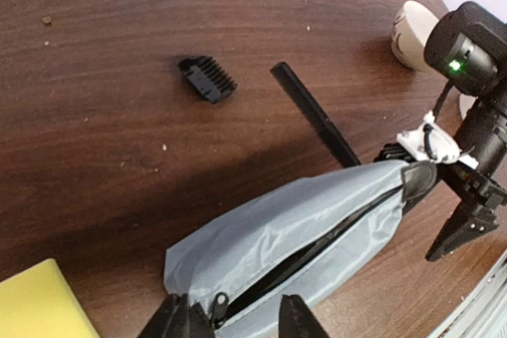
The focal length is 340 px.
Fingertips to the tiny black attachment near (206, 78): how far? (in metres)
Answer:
Around 0.246 m.
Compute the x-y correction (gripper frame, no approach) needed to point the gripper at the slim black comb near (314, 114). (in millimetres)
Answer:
86 mm right; 37 mm down.
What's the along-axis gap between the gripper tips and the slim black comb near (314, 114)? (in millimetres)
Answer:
Around 271 mm.
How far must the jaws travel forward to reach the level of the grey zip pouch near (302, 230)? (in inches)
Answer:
Around 3.2 in.
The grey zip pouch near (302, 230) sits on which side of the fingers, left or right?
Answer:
Right.
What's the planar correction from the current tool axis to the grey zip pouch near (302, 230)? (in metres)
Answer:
0.039 m right; 0.038 m down.
